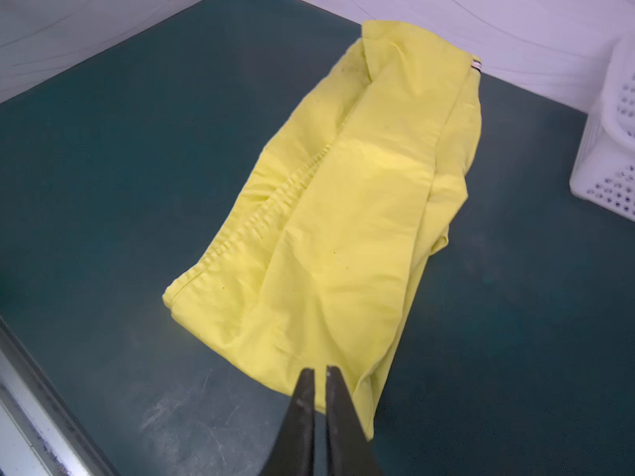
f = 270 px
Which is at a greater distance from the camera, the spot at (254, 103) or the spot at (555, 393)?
spot at (254, 103)

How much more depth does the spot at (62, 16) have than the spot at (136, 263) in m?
0.136

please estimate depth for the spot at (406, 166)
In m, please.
0.318

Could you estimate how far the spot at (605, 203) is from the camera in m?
0.352

